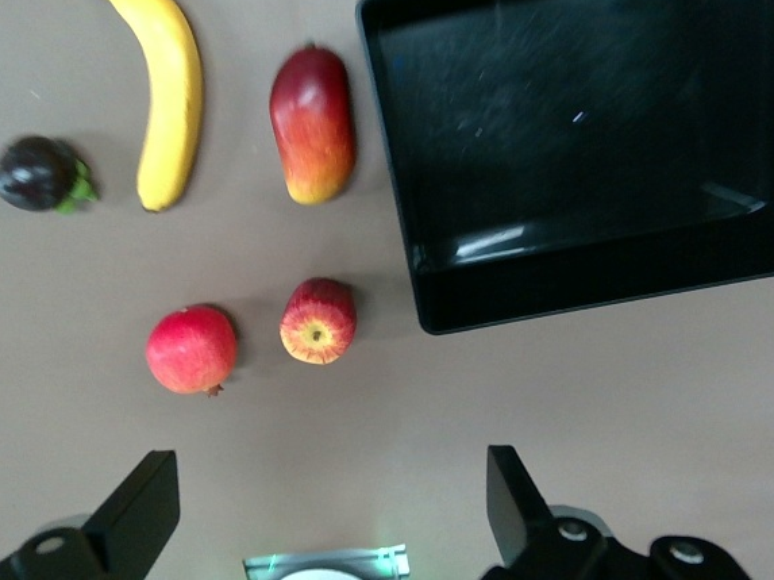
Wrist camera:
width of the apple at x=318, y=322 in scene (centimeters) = 6.2
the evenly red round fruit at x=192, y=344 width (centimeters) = 7.7
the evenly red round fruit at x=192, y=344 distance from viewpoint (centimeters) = 45.4
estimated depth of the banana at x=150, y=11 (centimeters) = 38.5
